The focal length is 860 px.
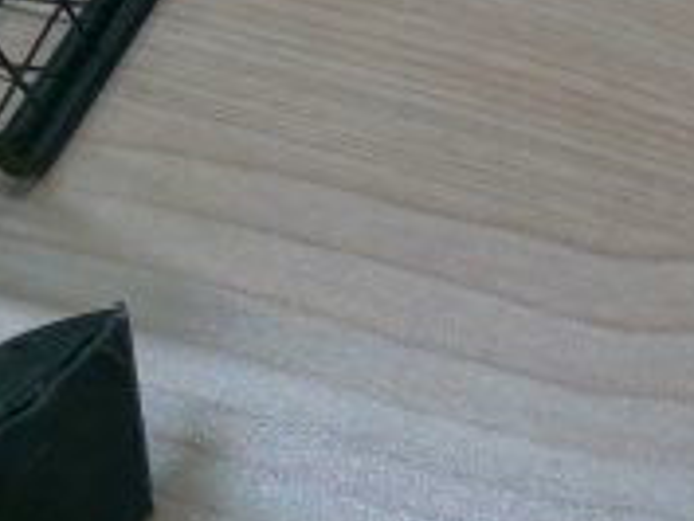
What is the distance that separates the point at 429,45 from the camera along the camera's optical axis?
0.414 ft

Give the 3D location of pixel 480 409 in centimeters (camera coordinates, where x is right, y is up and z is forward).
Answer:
(1.6, -1.7, 9.8)

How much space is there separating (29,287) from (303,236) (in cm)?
3.5

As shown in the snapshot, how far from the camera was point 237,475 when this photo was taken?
99 millimetres

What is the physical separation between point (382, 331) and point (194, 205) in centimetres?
3.2

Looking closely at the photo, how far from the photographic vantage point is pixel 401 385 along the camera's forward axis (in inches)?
3.99

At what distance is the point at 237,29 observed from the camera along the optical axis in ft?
0.434

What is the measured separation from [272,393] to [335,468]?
0.012 m

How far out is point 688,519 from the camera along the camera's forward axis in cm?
8.9

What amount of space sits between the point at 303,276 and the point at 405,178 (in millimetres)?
19

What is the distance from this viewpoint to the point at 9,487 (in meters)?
0.065

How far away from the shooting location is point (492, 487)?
0.308ft

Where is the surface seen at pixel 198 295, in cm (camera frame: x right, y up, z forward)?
(-1.8, -0.5, 11.1)

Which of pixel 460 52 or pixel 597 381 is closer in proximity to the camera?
pixel 597 381

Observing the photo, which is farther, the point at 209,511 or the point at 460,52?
the point at 460,52

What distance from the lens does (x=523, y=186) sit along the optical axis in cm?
11.2

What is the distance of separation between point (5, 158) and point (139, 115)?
0.018m

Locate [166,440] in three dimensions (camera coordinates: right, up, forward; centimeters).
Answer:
(-2.0, -2.1, 10.3)

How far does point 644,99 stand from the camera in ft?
0.382

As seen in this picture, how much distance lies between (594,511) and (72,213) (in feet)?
0.254

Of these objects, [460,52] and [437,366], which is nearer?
[437,366]
